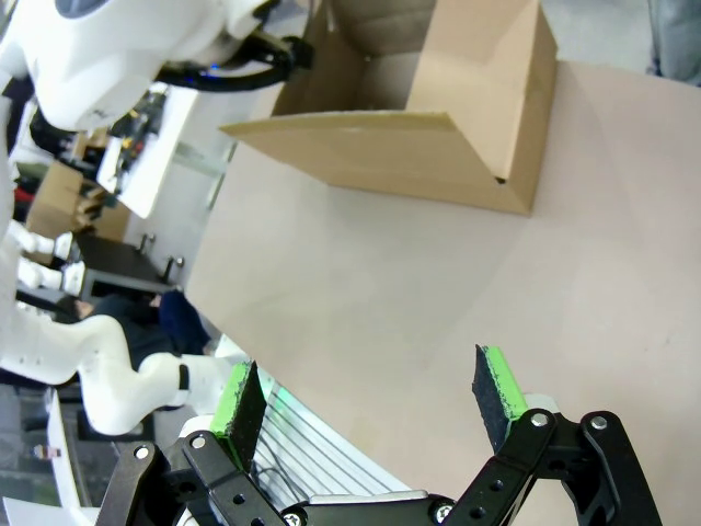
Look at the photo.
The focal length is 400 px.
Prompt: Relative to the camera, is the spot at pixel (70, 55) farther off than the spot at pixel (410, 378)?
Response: no

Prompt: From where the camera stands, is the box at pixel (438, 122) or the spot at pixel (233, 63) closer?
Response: box at pixel (438, 122)

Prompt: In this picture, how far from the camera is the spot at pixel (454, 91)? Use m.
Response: 0.408

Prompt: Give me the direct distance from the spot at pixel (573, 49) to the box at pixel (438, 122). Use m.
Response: 1.448

